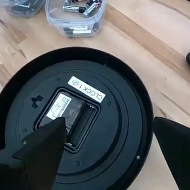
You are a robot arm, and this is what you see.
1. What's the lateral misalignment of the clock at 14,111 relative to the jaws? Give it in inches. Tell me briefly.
Estimate: 4.5 in to the left.
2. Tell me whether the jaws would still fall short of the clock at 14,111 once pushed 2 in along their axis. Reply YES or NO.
YES
